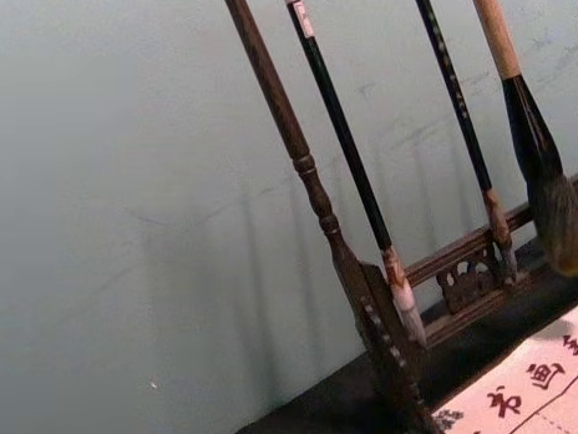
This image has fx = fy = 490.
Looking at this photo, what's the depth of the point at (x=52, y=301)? That's 35.4 centimeters.
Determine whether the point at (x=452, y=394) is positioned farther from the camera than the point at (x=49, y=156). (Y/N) N
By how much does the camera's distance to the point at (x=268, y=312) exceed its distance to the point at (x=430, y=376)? Something like 12.5 centimeters.
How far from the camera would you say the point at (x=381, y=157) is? It's 40.9 centimeters away.
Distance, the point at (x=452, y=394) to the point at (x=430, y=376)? approx 1.8 centimeters
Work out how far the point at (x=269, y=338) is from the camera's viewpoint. Roughly 40.0 centimeters from the viewpoint.
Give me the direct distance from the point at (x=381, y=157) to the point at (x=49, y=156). The distance is about 25.3 centimeters.
